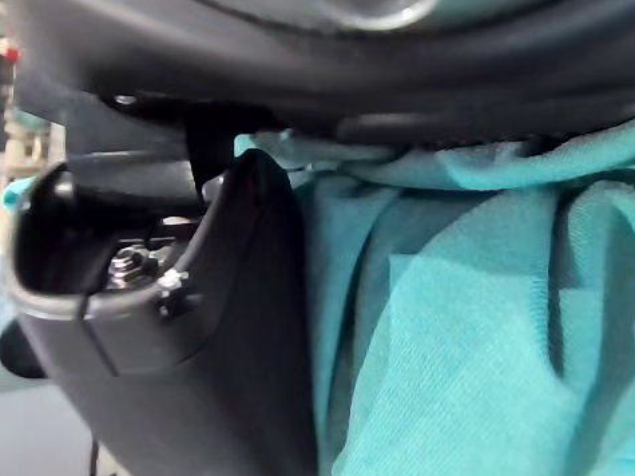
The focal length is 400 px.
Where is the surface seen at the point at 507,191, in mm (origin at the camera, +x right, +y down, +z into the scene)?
(33, -8, 68)

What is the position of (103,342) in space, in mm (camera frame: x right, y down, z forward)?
(-28, 14, 57)

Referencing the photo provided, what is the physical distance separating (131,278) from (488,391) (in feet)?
0.185

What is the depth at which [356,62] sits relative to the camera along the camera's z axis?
5.0cm

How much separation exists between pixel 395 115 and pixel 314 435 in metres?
0.059

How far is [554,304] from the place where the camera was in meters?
0.062

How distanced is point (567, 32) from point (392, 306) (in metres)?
0.046

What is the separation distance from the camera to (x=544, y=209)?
2.57 inches

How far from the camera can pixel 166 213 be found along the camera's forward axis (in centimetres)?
6.9

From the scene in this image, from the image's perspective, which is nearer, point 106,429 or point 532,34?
point 532,34

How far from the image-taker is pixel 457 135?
64 millimetres

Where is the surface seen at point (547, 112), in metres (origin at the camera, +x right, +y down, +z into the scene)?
(0.036, -0.019, 0.059)

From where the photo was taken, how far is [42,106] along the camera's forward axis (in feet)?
0.212

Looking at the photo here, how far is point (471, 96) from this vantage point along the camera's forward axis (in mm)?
55

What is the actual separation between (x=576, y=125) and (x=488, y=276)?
0.093ft

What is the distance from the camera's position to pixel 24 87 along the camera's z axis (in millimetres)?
64

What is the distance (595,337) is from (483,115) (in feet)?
0.127

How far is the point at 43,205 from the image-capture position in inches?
2.62
